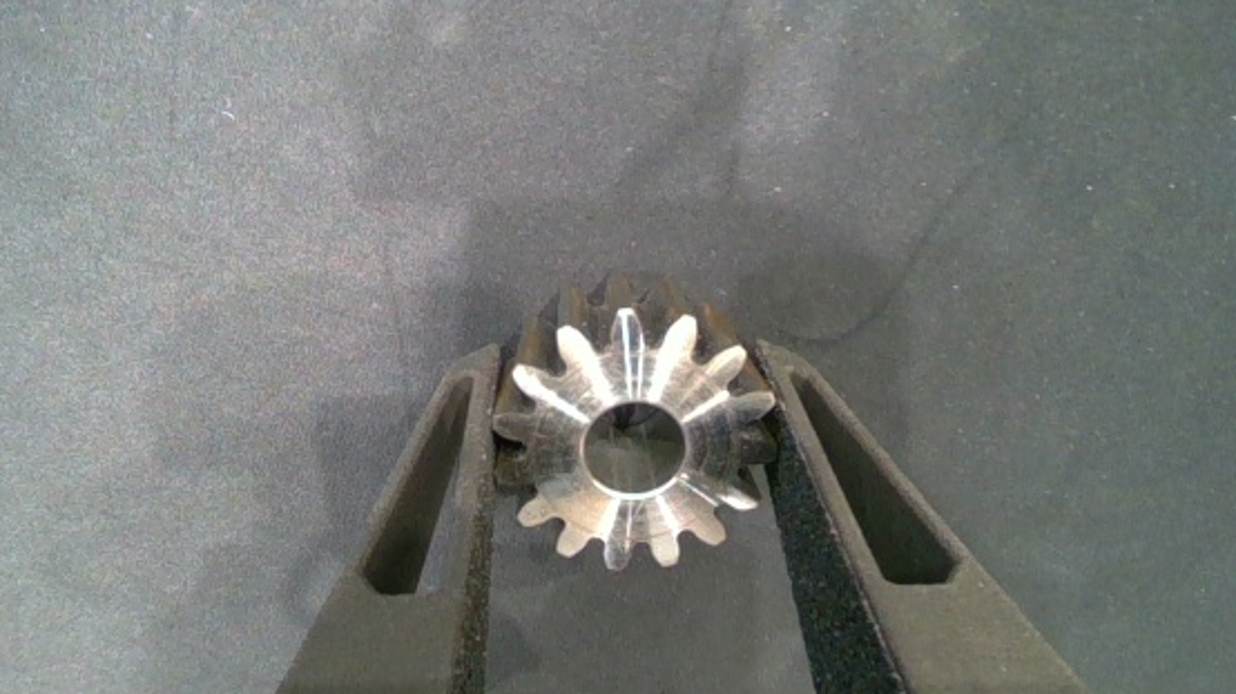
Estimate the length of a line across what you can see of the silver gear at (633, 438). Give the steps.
Actual span ≈ 3.5 cm
Edges: (505, 418), (739, 456)
Span in pixels = √((739 − 505)² + (456 − 418)²) = 237 px
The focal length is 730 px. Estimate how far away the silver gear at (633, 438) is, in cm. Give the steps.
Distance from the camera = focal length × actual span ÷ span in pixels = 730 × 3.5 ÷ 237 = 10.8 cm
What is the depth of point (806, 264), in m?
0.12
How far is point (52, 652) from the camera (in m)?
0.15
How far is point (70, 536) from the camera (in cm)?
14.1
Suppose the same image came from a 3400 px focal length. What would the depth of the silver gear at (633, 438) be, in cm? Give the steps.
Distance from the camera = focal length × actual span ÷ span in pixels = 3400 × 3.5 ÷ 237 = 50.2 cm
